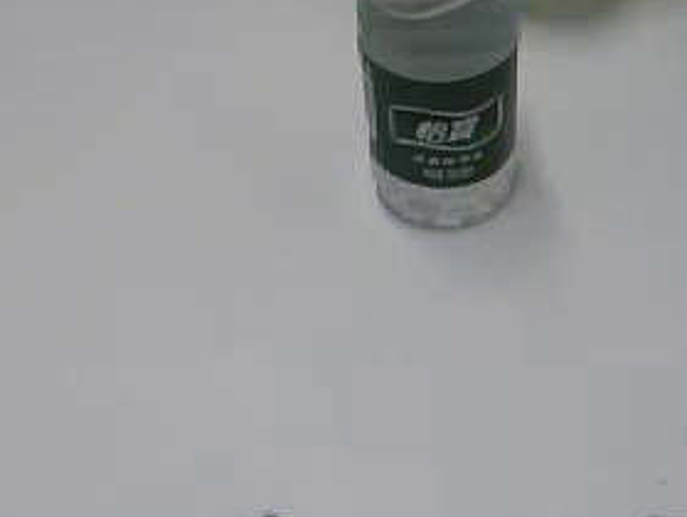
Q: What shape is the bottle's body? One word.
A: Cylindrical
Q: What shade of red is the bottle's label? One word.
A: Green
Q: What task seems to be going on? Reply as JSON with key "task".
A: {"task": "unclear, possibly reaching for a bottle on a table"}
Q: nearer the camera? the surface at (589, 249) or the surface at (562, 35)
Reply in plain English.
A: The closer one is the surface at (589, 249).
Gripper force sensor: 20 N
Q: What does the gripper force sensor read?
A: 20 N
